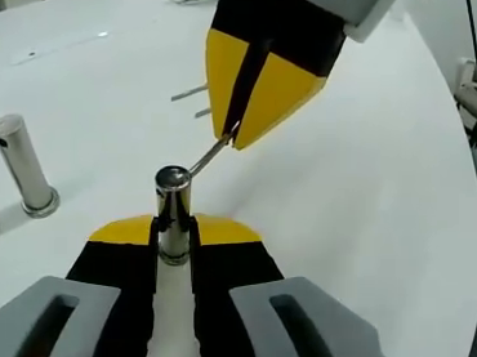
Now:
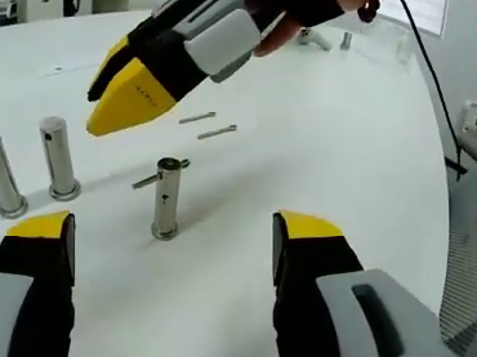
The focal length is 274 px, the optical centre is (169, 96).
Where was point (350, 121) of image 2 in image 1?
[361, 83]
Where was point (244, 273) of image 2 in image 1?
hidden
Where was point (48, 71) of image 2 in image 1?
[21, 58]
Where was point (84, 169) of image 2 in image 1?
[62, 171]
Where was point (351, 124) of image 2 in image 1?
[363, 86]
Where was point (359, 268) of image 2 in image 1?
on the gripper
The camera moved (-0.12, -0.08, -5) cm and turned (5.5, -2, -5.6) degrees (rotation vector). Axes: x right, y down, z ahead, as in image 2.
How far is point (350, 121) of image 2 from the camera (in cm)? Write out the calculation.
Same point in image 1: (361, 83)
Lens distortion: too large to triangulate
Depth ~ 34.2 cm
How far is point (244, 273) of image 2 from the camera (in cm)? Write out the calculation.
Same point in image 1: hidden, so can't triangulate
Depth ~ 14.4 cm
